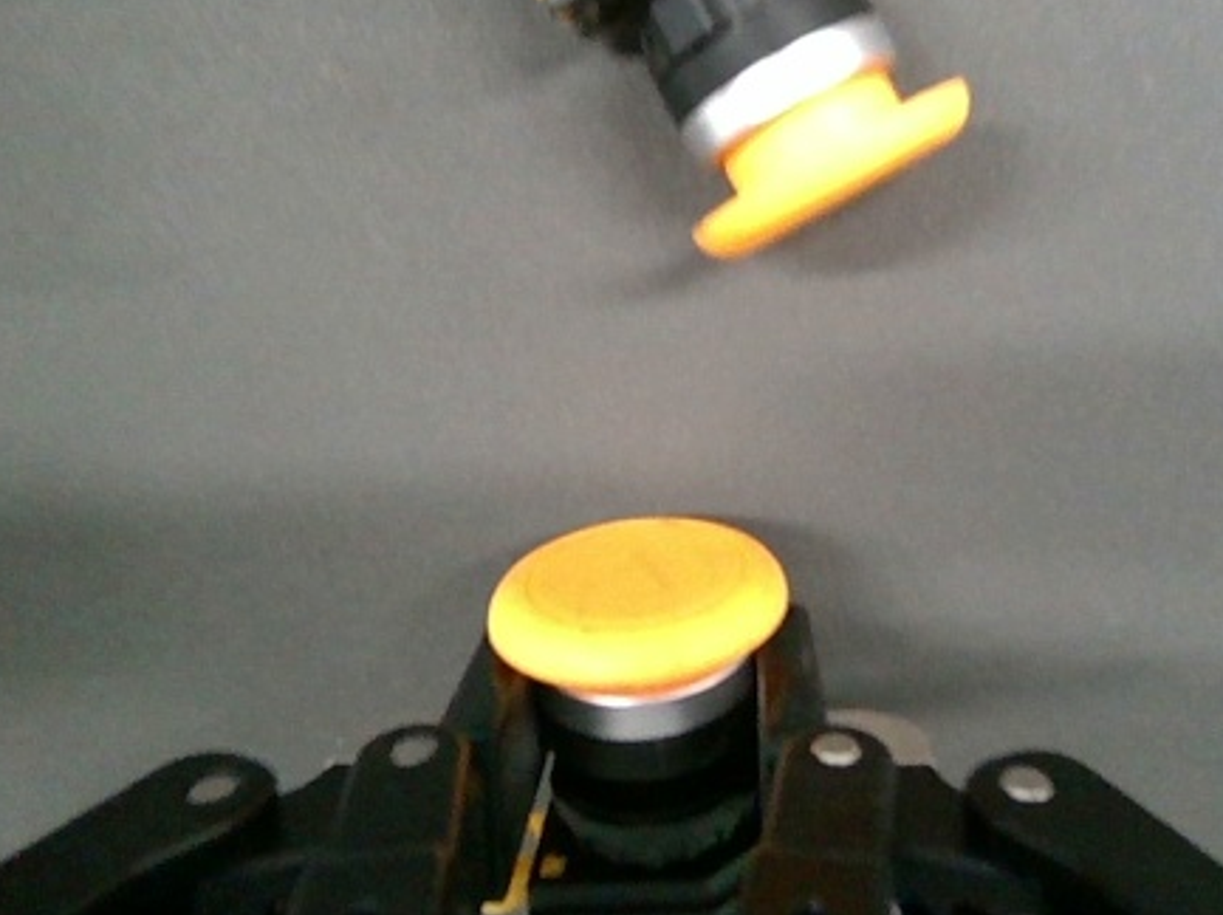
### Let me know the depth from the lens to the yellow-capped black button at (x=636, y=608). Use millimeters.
I'd say 142 mm.

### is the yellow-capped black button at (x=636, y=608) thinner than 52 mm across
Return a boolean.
True

